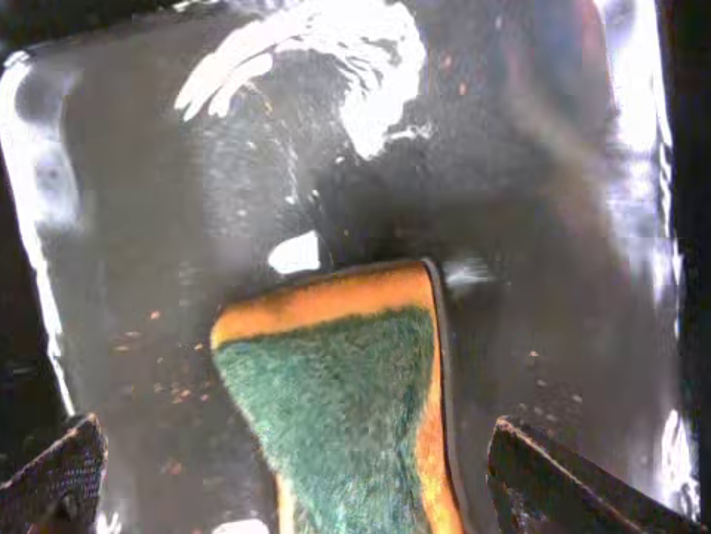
TCP correction for the sponge - 7 mm to the right; 8 mm up
the sponge depth along approach from fingertips - 20 mm
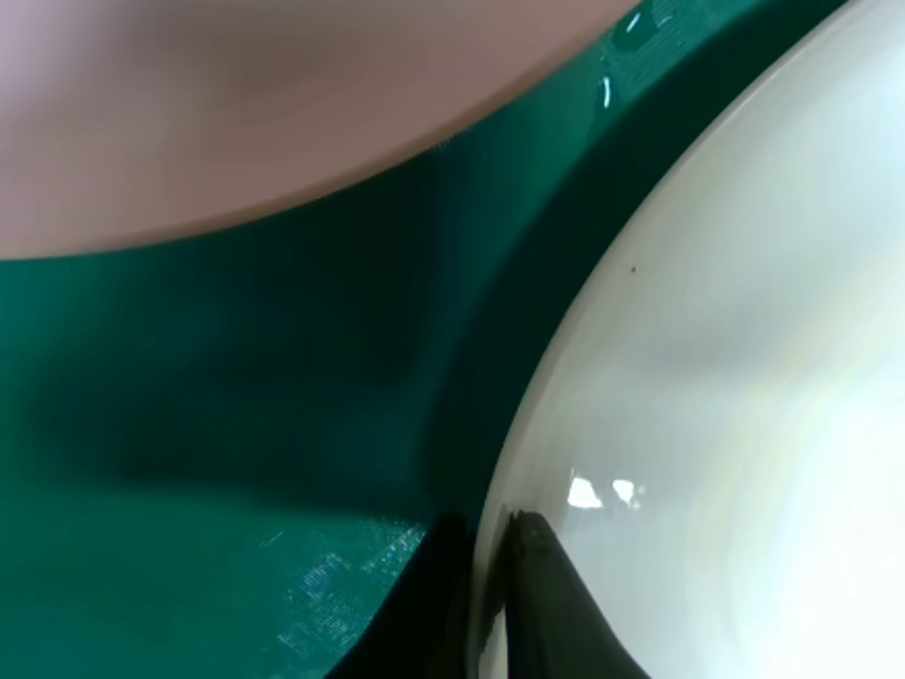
TCP correction for the plate seen at [825, 454] - 52 mm to the right; 8 mm up
the plate seen at [825, 454] depth along approach from fingertips - 11 mm
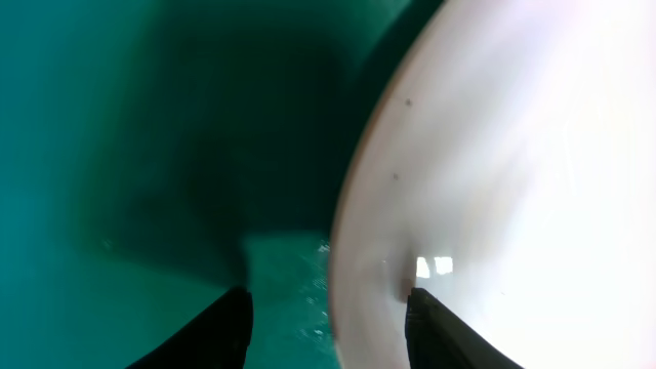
TCP correction for the white plate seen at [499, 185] - 49 mm to the right; 31 mm up
the white plate depth along approach from fingertips - 13 mm
